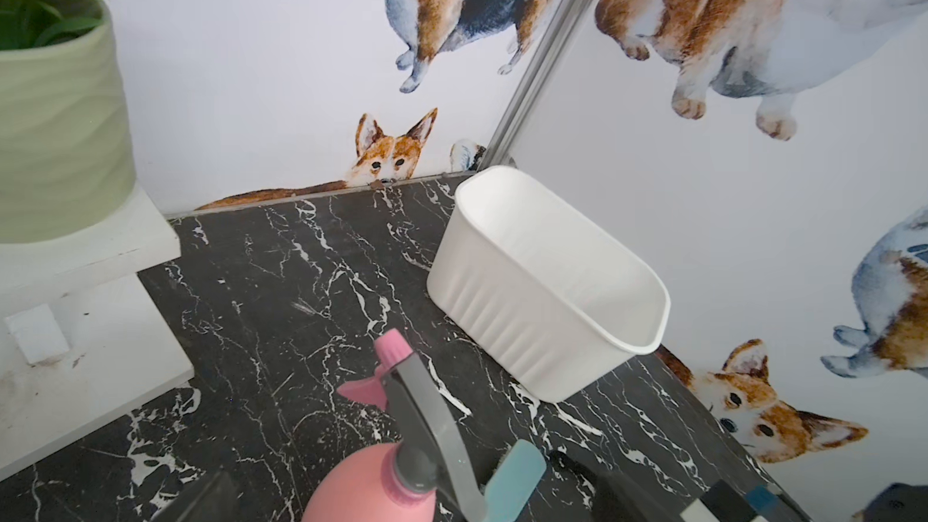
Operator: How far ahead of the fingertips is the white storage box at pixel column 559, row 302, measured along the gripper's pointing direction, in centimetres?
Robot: about 24.6 cm
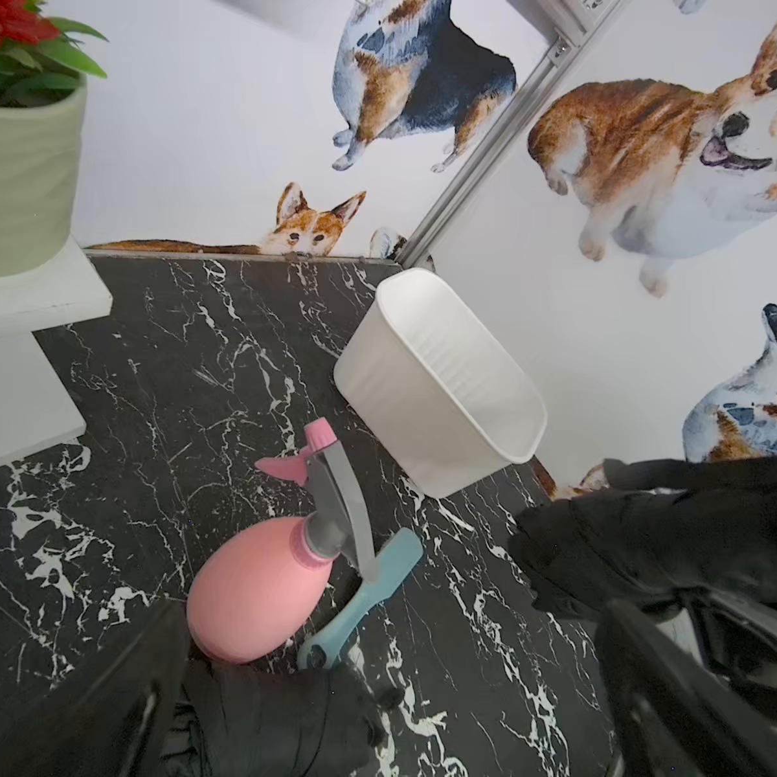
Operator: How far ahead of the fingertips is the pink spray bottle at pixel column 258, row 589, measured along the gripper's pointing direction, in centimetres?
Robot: about 12.5 cm
